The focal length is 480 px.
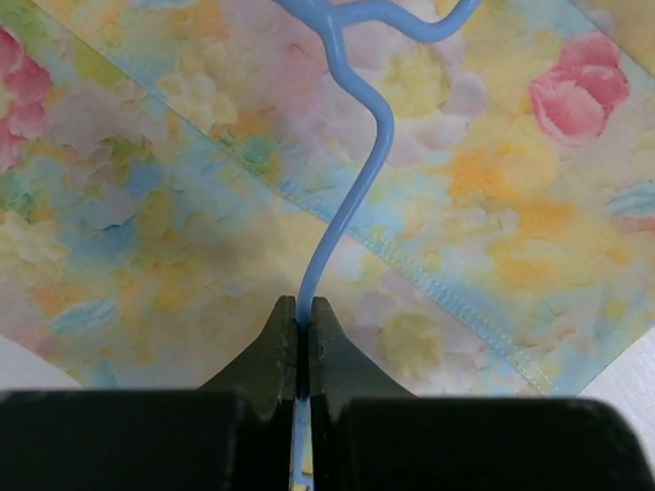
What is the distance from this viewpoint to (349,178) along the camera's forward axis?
15.0cm

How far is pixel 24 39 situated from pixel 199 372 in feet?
0.402

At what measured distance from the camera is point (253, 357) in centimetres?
9.5

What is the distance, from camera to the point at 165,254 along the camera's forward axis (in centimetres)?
15.7

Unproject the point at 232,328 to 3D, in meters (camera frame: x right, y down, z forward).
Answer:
(-0.033, 0.029, 0.162)

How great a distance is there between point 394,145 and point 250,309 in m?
0.071

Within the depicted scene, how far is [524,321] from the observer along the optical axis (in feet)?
0.536

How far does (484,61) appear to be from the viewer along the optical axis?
142 mm

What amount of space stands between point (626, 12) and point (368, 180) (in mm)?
87

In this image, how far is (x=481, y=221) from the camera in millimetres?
156

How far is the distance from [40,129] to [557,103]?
0.163 metres

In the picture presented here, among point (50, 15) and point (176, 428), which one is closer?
point (176, 428)

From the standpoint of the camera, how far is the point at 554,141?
0.148 m

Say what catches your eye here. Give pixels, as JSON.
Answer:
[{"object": "blue hanger", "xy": [339, 34]}]

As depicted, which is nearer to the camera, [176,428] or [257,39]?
[176,428]

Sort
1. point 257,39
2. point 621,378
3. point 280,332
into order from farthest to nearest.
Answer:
point 621,378 → point 257,39 → point 280,332

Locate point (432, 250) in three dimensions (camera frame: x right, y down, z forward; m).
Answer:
(0.034, 0.002, 0.157)

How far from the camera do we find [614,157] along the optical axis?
151 mm
